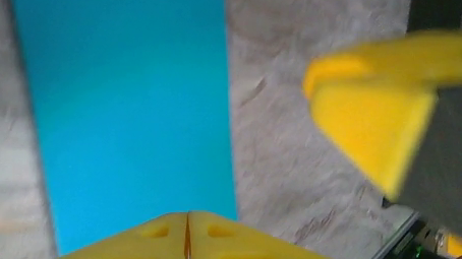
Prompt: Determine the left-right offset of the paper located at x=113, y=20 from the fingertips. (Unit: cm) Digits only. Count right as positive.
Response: -2.8

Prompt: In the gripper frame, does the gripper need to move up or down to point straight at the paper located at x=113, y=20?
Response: up

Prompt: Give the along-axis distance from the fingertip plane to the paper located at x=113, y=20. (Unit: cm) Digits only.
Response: 7.9

